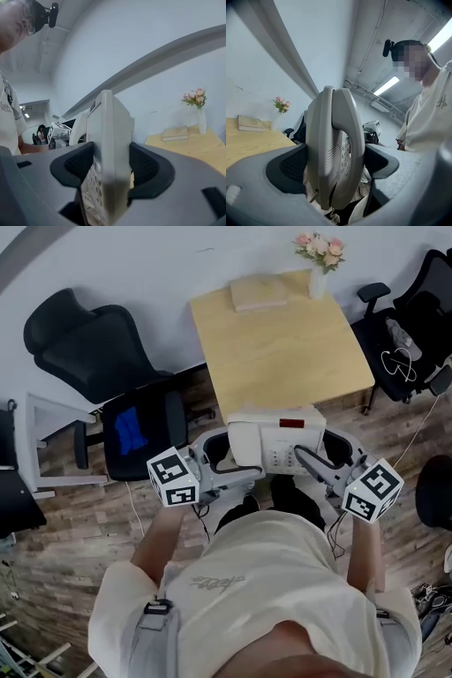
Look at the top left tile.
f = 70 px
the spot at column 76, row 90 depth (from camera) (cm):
119
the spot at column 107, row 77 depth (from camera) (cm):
76
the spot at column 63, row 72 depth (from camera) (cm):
141
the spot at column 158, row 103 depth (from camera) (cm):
68
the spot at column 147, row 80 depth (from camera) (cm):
68
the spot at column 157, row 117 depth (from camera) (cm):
72
